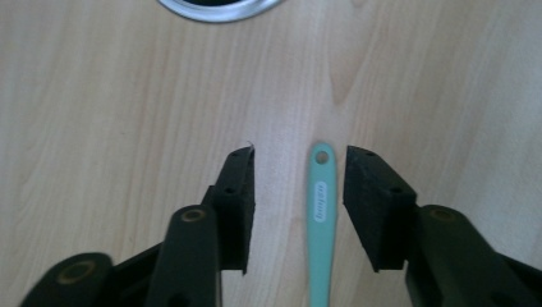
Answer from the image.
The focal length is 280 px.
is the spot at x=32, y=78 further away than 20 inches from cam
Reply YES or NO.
NO
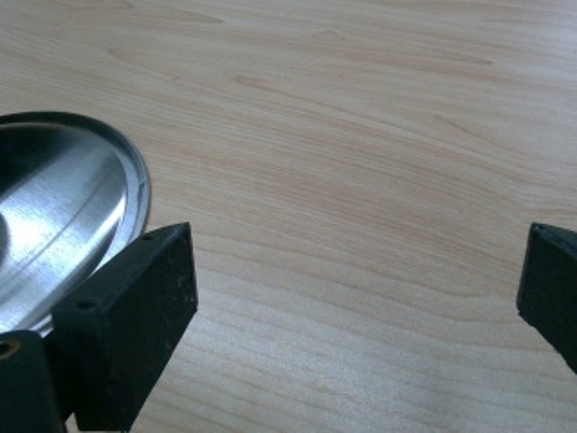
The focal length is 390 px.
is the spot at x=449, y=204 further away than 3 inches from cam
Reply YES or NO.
YES
